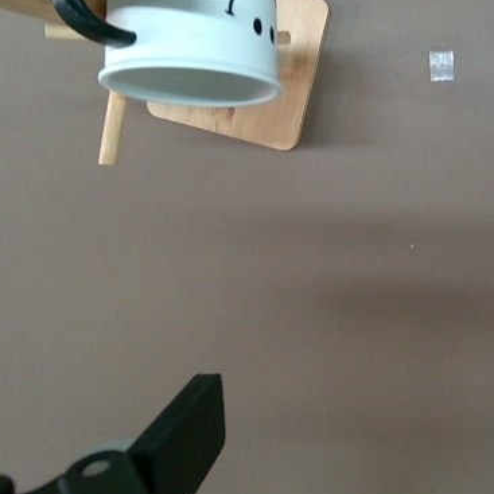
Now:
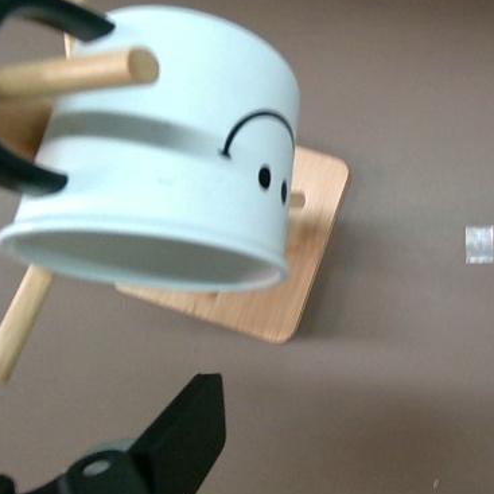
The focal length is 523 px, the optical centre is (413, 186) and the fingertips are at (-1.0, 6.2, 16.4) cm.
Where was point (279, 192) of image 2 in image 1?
[268, 35]
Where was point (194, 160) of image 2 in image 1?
[211, 18]
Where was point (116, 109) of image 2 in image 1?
out of view
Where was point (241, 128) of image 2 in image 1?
out of view
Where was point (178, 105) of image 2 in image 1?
out of view
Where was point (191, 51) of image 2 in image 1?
out of view
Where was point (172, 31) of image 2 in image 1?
out of view
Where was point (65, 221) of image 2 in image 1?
[138, 62]
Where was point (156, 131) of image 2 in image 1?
[184, 0]
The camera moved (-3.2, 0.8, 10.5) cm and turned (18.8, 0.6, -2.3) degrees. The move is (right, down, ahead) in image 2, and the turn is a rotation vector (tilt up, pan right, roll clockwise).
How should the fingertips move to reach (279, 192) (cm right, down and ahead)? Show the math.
In image 1: (268, 35)
Lens distortion: small, but the point shifts too little to triangulate reliably
Estimated depth ~ 19.5 cm
Right of the camera = (x - centre x) * depth / focal length = (279 - 413) * 19.5 / 523 = -5.0 cm
Down from the camera = (y - centre y) * depth / focal length = (192 - 186) * 19.5 / 523 = 0.2 cm
From the fingertips = (right, down, depth) - fingertips = (-5.0, 0.2, 19.5) - (-1.0, 6.2, 16.4) = (-4.0, -6.0, 3.1) cm
Would closing now pinch that exact spot? no
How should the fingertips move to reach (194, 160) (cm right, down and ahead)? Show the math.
In image 1: (211, 18)
Lens distortion: small, but the point shifts too little to triangulate reliably
Estimated depth ~ 16.5 cm
Right of the camera = (x - centre x) * depth / focal length = (194 - 413) * 16.5 / 523 = -6.9 cm
Down from the camera = (y - centre y) * depth / focal length = (160 - 186) * 16.5 / 523 = -0.8 cm
From the fingertips = (right, down, depth) - fingertips = (-6.9, -0.8, 16.5) - (-1.0, 6.2, 16.4) = (-5.9, -7.0, 0.1) cm
Would closing now pinch that exact spot? no
